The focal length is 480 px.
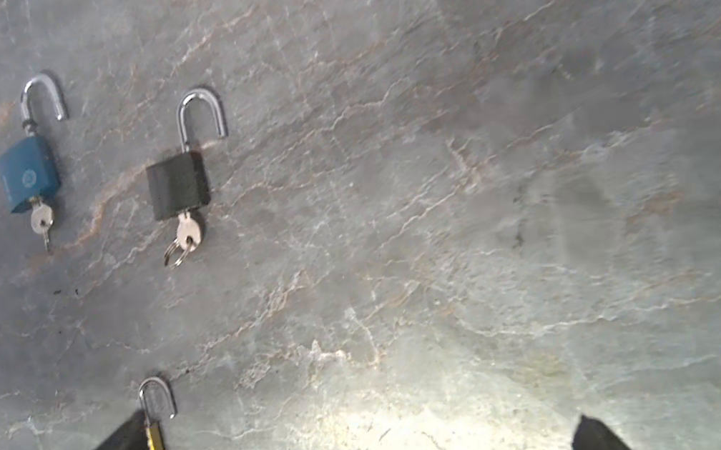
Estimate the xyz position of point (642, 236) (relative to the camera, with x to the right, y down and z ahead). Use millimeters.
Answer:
(106, 3, 182)

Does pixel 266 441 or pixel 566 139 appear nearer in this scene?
pixel 566 139

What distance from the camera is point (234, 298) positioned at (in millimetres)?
259

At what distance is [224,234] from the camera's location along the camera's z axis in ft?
0.850

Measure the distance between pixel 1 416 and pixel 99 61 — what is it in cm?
24.1

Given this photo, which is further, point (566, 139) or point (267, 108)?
point (267, 108)

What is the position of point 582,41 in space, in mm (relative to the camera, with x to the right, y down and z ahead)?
(87, -68, 183)

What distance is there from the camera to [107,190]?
0.292 meters

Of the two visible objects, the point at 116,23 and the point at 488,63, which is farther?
the point at 116,23

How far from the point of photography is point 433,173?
0.211 m

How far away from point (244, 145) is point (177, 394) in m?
0.137

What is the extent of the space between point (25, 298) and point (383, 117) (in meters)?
0.276

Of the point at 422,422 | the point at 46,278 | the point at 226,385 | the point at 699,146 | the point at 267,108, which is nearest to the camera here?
the point at 699,146

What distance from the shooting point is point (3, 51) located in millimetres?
325

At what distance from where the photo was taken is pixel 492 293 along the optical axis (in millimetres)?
206

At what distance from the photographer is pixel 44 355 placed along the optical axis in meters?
0.324

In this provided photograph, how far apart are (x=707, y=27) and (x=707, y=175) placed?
0.164ft

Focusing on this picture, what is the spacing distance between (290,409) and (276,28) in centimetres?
18.0

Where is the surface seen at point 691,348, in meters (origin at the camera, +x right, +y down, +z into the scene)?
(0.120, 0.041, 0.179)

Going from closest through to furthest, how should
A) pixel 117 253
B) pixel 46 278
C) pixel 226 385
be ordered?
pixel 226 385 < pixel 117 253 < pixel 46 278

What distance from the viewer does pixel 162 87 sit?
27.0cm

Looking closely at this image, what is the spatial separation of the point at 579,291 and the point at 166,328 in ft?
0.710

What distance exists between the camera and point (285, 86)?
0.238 m
